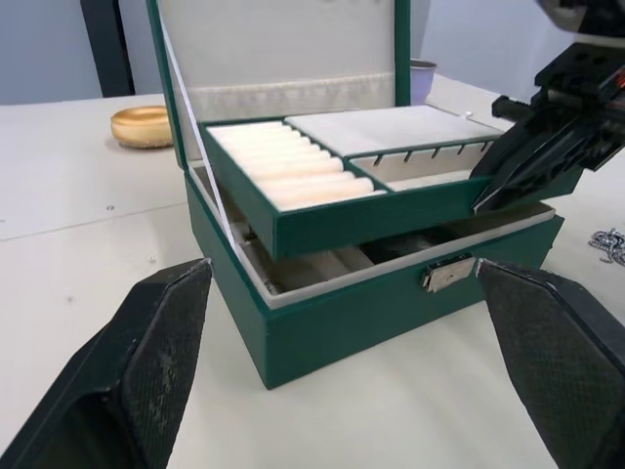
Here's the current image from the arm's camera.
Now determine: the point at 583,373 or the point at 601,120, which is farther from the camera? the point at 601,120
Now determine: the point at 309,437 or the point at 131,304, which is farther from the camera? the point at 309,437
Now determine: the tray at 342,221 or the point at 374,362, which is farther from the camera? the point at 374,362
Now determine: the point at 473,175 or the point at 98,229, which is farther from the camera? the point at 98,229
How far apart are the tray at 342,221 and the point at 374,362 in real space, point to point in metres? 0.10 metres
